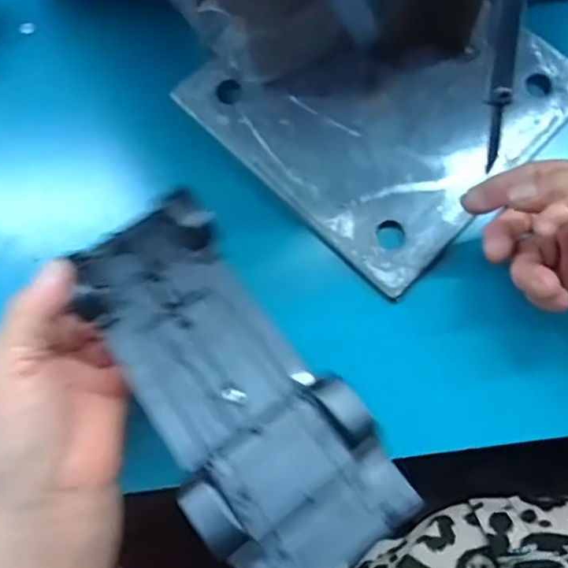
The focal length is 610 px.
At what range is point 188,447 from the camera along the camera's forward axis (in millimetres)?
275

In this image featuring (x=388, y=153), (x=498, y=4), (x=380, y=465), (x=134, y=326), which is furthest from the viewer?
(x=388, y=153)

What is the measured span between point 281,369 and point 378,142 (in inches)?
6.59

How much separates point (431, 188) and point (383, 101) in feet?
0.224

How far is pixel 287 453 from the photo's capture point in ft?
0.880

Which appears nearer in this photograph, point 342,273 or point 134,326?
point 134,326

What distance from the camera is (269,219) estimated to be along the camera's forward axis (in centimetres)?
37.0

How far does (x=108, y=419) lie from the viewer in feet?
1.014

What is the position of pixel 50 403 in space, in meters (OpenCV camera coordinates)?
(-0.103, 0.052, 0.285)

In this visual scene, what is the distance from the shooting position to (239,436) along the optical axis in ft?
0.901

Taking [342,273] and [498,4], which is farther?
[342,273]

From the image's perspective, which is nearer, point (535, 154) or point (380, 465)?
point (380, 465)

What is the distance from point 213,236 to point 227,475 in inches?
4.58

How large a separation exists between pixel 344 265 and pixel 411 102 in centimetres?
11.7

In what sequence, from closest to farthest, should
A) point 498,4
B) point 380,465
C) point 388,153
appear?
point 498,4 < point 380,465 < point 388,153

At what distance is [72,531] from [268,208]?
0.195 metres

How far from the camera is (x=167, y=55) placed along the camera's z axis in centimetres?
40.8

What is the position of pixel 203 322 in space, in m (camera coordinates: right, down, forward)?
(-0.038, 0.018, 0.300)

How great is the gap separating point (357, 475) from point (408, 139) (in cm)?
21.1

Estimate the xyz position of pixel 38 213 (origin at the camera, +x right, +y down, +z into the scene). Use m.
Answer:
(-0.152, -0.045, 0.386)

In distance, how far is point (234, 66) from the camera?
37.9cm

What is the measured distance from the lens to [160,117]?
39.8cm

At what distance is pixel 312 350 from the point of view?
0.361 meters
